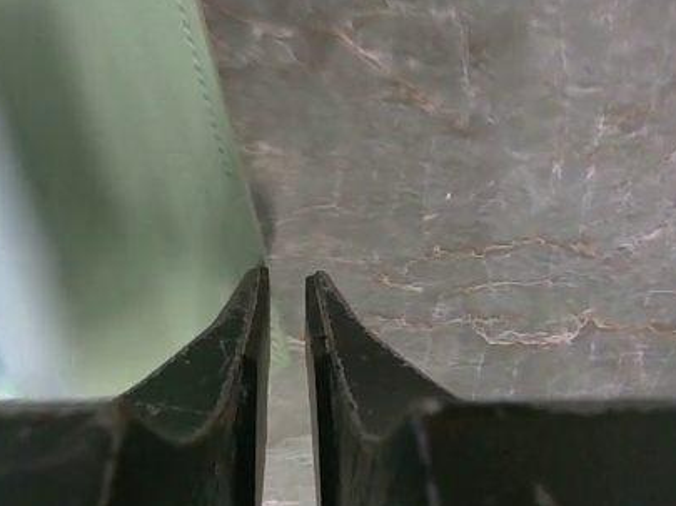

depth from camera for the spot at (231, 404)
about 7.9 cm
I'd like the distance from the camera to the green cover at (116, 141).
about 16.3 cm
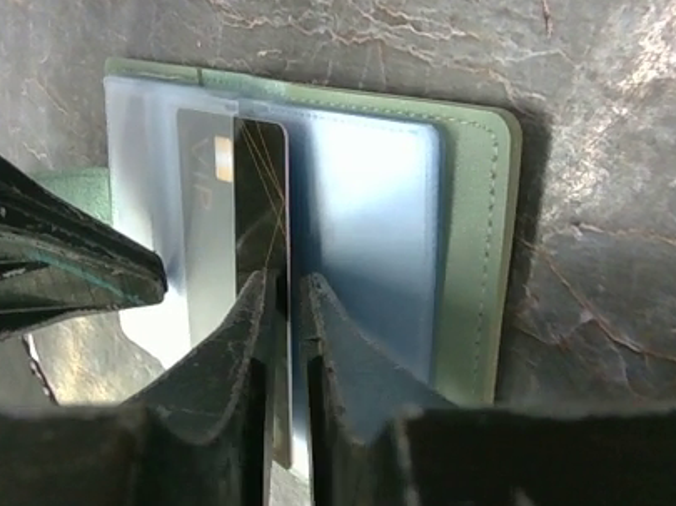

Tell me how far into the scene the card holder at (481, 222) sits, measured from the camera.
about 12.3 cm
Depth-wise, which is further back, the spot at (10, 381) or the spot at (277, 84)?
the spot at (10, 381)
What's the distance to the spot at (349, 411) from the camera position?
about 7.5 cm
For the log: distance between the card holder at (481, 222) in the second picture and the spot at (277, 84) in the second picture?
about 6.5 cm
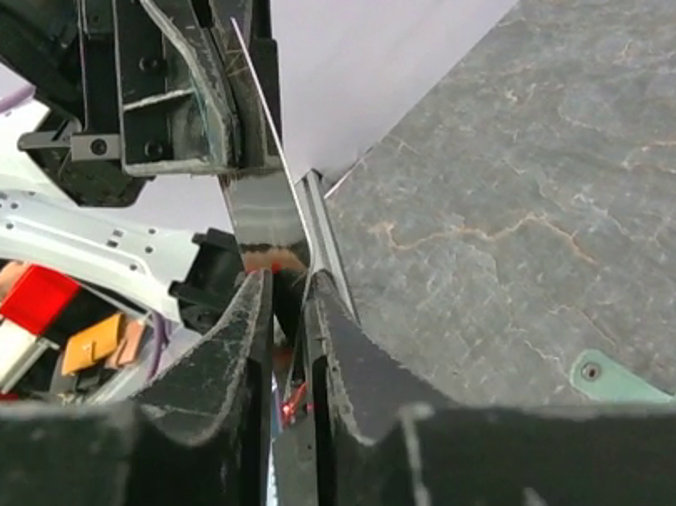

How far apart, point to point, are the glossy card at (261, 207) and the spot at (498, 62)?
about 54.2 cm
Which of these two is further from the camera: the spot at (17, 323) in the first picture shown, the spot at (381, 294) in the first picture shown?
the spot at (381, 294) in the first picture shown
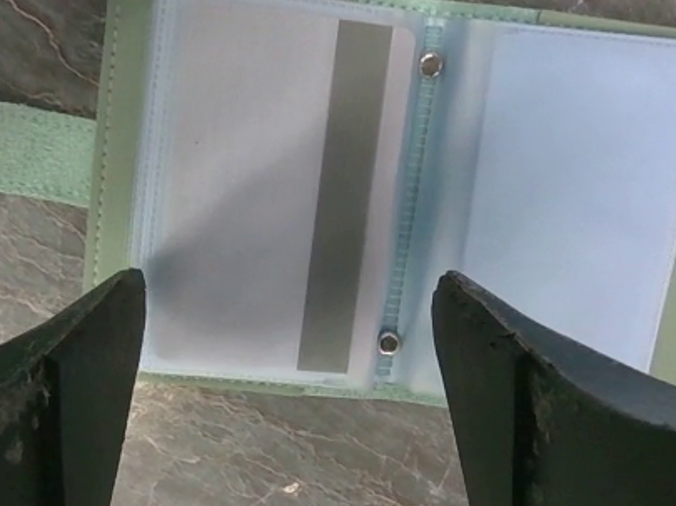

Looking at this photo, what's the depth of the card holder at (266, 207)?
about 15.6 cm
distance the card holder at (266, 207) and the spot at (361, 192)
about 2.3 cm
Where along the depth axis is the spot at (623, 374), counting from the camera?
about 9.1 cm
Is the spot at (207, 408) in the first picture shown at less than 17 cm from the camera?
yes
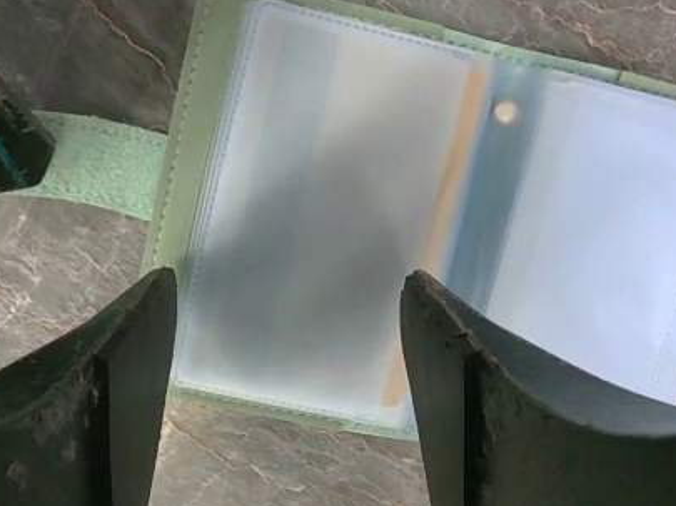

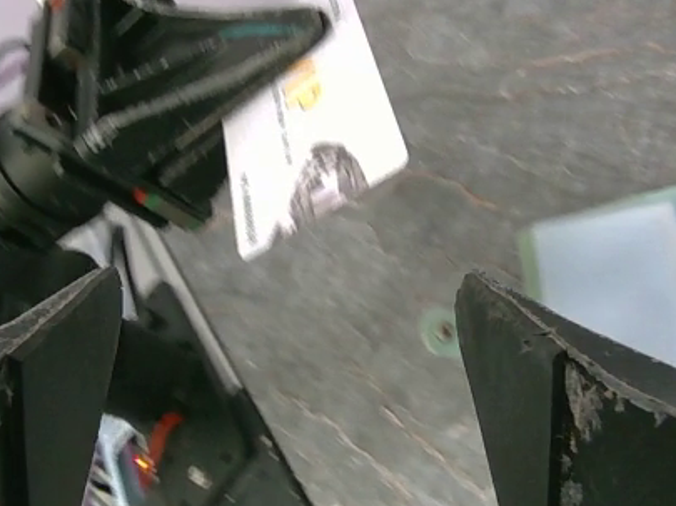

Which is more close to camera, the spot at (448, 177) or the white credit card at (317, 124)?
the white credit card at (317, 124)
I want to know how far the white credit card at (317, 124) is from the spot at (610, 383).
about 11.1 cm
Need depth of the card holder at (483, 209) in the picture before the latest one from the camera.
about 16.3 cm
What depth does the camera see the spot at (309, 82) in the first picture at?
about 17.3 cm
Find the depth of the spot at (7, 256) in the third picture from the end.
about 15.9 cm
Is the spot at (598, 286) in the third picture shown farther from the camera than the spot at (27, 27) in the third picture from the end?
yes
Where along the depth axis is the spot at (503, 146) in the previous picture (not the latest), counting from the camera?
about 16.2 cm
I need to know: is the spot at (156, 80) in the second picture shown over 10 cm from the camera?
yes
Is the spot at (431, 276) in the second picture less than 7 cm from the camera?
no
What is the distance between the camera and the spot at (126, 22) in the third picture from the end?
about 15.0 cm
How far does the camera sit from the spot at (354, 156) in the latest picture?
about 16.4 cm
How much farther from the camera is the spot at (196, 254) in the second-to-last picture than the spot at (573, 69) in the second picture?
5.6 cm
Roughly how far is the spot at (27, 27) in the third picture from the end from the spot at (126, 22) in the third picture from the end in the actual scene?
about 2.3 cm
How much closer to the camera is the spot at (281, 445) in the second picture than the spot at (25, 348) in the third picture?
112.8 cm
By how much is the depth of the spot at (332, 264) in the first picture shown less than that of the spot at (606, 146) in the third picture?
28.6 cm
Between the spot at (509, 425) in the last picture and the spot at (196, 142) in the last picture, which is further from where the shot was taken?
the spot at (196, 142) in the last picture
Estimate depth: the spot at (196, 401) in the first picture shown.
about 7.9 cm
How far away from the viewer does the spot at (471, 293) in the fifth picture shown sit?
about 16.7 cm
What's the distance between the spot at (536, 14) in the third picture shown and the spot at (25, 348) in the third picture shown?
about 113.4 cm
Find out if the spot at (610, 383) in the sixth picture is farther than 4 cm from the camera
yes
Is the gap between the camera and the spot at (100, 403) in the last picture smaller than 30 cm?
yes
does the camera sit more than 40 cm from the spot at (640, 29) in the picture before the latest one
no
